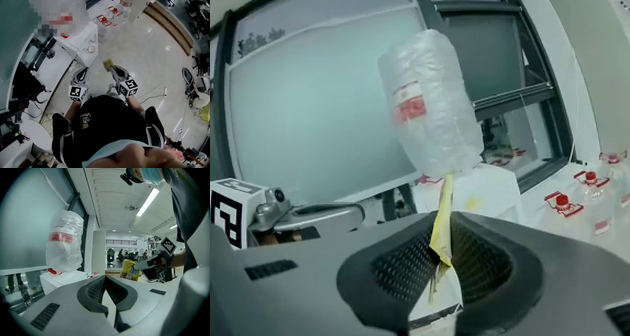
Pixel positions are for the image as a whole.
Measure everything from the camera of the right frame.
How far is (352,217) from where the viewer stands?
214 mm

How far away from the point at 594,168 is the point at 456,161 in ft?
4.371

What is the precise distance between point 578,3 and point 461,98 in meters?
1.306

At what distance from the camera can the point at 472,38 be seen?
996mm

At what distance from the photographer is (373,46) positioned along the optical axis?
916 mm

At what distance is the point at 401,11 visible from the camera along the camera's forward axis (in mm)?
881

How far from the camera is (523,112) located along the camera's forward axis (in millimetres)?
1480

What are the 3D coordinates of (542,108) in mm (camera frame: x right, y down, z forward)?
(1177, -533, 1258)

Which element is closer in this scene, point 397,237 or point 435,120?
point 397,237

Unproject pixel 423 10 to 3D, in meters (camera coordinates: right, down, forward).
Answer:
(-0.012, -1.089, 0.838)

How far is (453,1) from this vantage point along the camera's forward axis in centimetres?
83.2

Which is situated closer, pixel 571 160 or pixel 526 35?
pixel 526 35

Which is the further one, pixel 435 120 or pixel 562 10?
pixel 562 10

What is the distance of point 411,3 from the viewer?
87.7 cm

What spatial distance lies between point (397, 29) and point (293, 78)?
2.604 ft

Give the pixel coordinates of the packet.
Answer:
[438, 232]

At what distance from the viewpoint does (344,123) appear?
989mm

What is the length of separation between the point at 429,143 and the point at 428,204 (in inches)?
6.94
